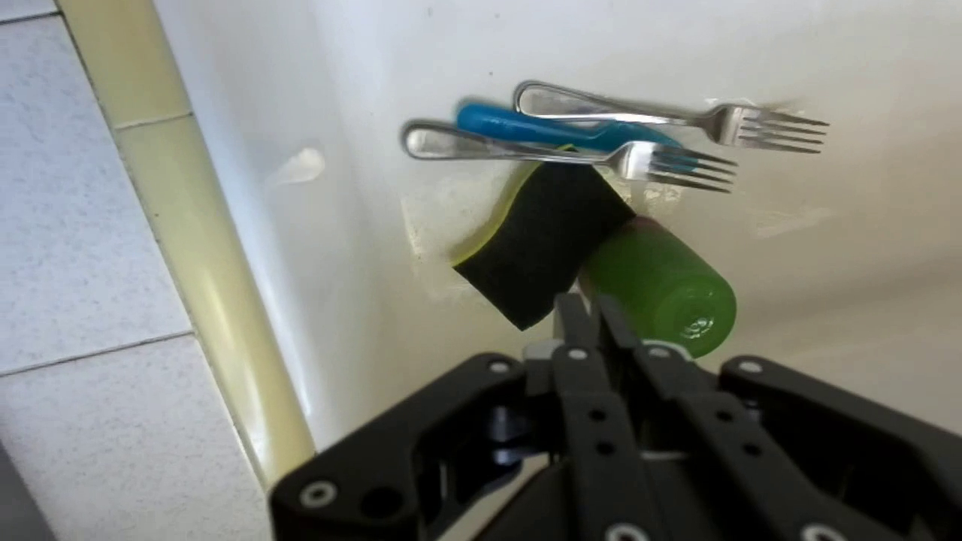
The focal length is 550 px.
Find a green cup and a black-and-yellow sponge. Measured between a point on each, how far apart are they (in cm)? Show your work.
Green cup: pixel (661, 277), depth ≈ 31.4 cm
Black-and-yellow sponge: pixel (548, 240), depth ≈ 39.1 cm
Offset in the image plane ≈ 6.1 cm
Depth offset = 39.1 − 31.4 = 7.7 cm
Total distance = √(offset in the image plane² + depth offset²) = √(6.1² + 7.7²) = 9.8 cm
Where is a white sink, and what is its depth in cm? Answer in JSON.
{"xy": [353, 300], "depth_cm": 31.1}
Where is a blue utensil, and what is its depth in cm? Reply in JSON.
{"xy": [556, 133], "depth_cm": 36.5}
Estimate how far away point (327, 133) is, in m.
0.308
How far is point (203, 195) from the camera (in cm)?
19.7
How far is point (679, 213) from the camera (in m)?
0.402
